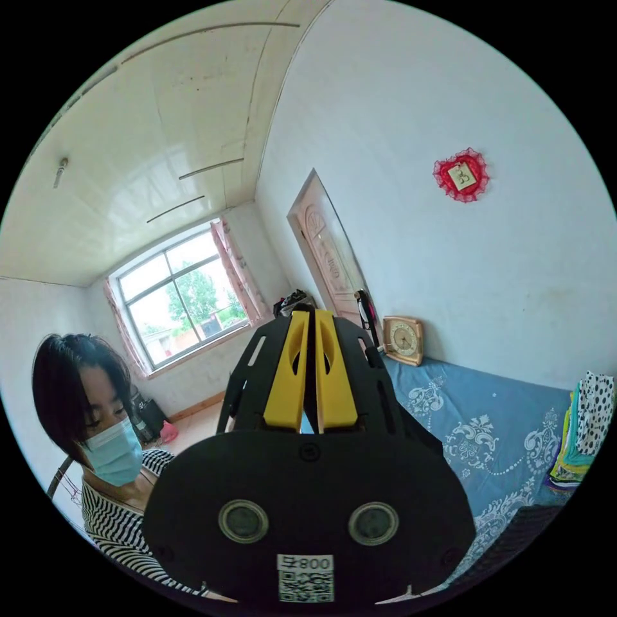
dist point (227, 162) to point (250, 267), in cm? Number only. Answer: 190
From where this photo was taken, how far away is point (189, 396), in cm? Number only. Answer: 282
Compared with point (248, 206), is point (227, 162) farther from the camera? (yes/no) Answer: no
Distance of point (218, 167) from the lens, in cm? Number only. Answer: 186
